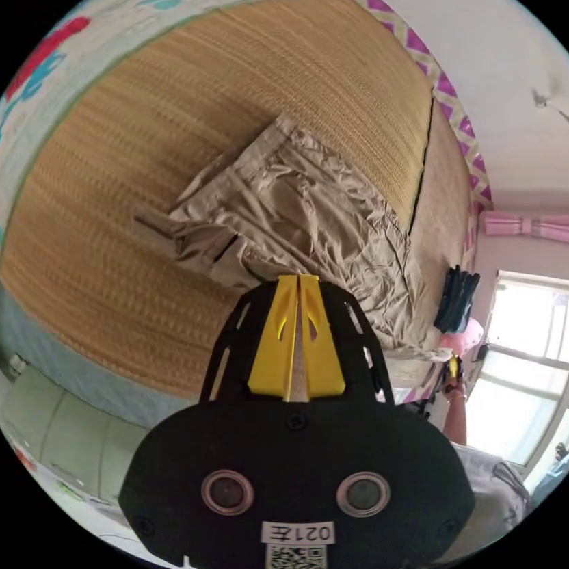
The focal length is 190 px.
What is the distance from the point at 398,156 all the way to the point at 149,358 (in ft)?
2.826

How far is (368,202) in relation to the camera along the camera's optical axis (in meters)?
0.402

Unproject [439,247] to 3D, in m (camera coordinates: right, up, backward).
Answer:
(0.756, 0.175, -0.743)

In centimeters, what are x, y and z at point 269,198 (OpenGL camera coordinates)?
(-2.7, 14.4, -30.7)

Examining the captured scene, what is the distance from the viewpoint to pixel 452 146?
80.7 cm

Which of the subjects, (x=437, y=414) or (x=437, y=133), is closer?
(x=437, y=133)

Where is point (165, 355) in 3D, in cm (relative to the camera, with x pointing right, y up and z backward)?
(-21.2, -12.6, -29.7)

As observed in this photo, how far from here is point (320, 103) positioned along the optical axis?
1.096 ft

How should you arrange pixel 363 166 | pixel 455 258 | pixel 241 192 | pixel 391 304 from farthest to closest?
1. pixel 455 258
2. pixel 391 304
3. pixel 363 166
4. pixel 241 192

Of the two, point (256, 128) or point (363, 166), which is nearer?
point (256, 128)

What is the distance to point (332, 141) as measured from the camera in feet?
1.202

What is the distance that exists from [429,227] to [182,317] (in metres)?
0.929

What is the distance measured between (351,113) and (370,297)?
1.717ft

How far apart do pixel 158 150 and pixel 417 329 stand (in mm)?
1039

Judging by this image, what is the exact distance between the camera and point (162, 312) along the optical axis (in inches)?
11.38

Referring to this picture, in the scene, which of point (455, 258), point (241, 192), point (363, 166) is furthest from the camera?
point (455, 258)

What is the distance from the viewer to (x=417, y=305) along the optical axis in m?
0.683

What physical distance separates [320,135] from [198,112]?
263 millimetres

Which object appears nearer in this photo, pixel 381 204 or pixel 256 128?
pixel 256 128

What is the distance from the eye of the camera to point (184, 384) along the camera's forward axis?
0.312 meters

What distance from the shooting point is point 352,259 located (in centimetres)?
43.1

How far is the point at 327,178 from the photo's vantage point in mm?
340

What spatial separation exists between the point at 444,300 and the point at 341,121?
0.992 meters
